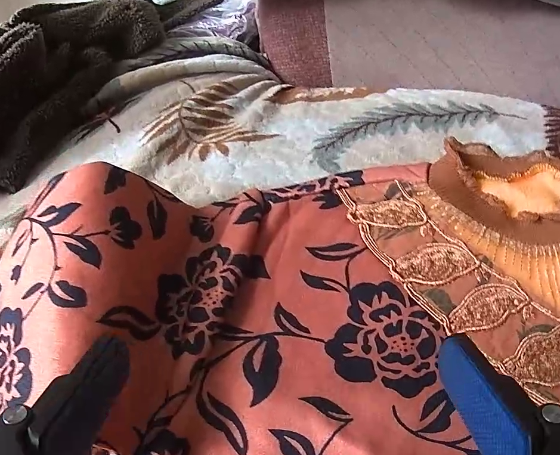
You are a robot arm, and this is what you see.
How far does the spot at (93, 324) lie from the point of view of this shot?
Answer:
around 148 mm
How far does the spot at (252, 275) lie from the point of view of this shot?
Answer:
around 212 mm
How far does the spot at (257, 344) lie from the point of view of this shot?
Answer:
around 180 mm
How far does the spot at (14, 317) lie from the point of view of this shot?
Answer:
around 158 mm
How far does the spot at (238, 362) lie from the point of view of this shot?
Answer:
around 173 mm
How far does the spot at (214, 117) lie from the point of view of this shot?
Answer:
around 372 mm
